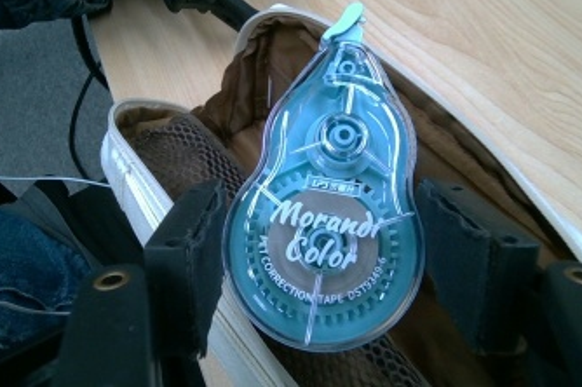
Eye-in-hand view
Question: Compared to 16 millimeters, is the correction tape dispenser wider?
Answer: yes

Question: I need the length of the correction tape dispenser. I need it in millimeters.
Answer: ~64 millimeters

